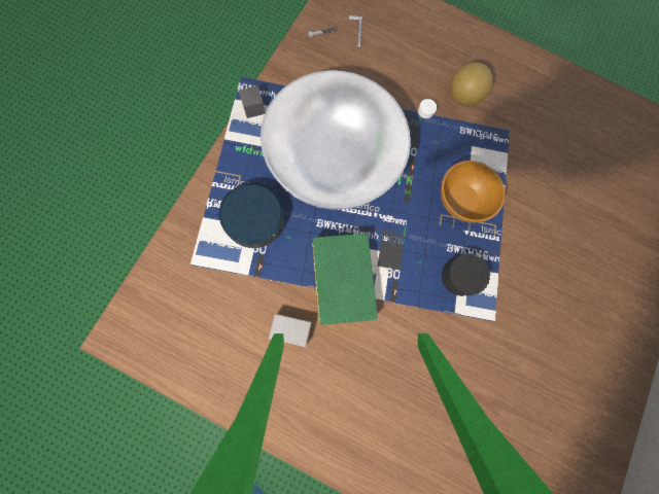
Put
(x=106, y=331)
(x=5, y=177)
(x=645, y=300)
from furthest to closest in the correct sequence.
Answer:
(x=5, y=177) > (x=645, y=300) > (x=106, y=331)

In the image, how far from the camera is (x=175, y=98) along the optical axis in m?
1.314

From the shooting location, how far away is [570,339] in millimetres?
484

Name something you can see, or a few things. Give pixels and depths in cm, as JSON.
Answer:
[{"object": "sponge", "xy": [344, 279], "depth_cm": 44.7}, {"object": "block", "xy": [290, 329], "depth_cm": 43.6}, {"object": "can", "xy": [252, 215], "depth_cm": 45.5}, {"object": "bowl", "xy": [335, 139], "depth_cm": 51.9}, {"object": "cap", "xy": [465, 275], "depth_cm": 46.0}]

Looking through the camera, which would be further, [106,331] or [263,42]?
[263,42]

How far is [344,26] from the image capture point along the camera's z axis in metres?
0.566

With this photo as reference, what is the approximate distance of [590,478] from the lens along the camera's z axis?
0.449m

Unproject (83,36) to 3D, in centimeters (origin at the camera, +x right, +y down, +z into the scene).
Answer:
(-95.2, -81.6, 134.4)

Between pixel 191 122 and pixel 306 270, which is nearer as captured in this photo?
pixel 306 270

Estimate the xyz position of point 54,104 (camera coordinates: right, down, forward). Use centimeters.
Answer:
(-101.6, -52.6, 128.0)

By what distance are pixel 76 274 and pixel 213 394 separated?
39.72 inches

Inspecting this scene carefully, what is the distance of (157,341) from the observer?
0.451 meters

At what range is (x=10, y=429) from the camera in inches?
41.67

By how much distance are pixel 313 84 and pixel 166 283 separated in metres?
0.338

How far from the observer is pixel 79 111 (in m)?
1.280

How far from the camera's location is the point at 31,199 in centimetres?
120.4

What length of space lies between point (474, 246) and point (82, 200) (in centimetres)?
129.8

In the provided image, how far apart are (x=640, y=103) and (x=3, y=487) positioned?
5.950ft
